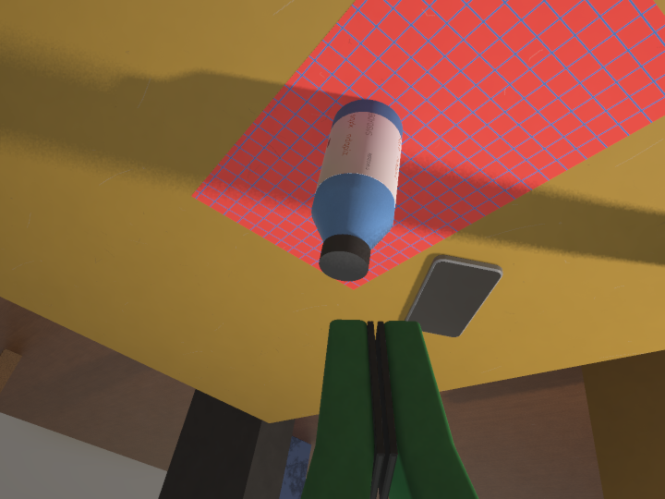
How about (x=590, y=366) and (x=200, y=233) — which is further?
(x=590, y=366)

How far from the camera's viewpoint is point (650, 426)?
1282mm

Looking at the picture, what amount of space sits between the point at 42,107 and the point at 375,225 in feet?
1.004

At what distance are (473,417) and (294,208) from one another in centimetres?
231.2

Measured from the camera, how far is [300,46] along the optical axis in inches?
12.85

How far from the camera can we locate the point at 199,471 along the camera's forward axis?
150.6cm

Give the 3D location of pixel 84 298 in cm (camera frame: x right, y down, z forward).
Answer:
(-33.7, 6.6, 66.3)

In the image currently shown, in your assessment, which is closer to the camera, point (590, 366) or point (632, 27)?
point (632, 27)

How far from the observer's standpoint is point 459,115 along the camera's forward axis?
349 mm

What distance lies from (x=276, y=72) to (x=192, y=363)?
1.867ft

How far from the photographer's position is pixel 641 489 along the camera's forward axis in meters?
1.222

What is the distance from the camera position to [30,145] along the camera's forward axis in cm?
44.3

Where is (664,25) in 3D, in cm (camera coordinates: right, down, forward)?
(19.2, -12.9, 28.1)

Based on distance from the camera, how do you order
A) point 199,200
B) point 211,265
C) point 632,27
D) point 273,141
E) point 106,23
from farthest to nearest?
point 211,265
point 199,200
point 273,141
point 106,23
point 632,27

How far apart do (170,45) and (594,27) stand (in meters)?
0.274

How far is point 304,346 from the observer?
67.4 cm

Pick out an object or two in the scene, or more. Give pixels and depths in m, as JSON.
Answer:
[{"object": "bottle", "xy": [356, 187], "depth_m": 0.295}, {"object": "phone", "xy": [453, 294], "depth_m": 0.509}]

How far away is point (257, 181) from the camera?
0.433 m
